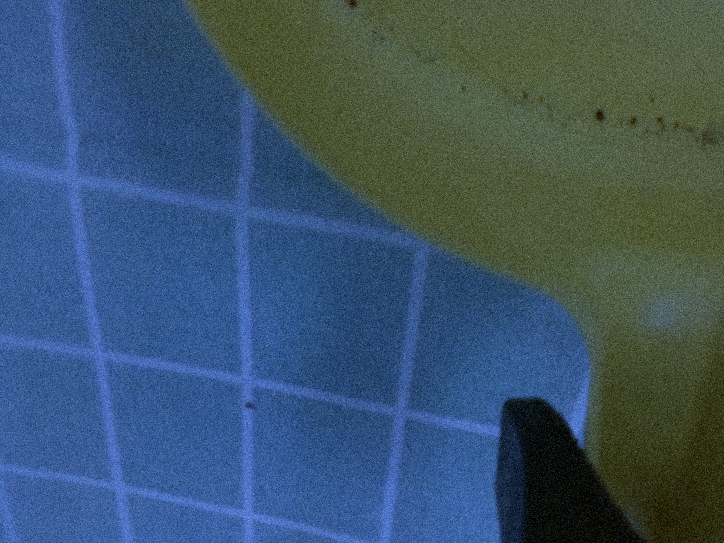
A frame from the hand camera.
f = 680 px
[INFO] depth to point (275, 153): 17 centimetres
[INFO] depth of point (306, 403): 21 centimetres
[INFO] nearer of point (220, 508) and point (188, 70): point (188, 70)
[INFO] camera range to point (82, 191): 19 centimetres
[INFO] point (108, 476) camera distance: 26 centimetres
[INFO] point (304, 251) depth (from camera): 18 centimetres
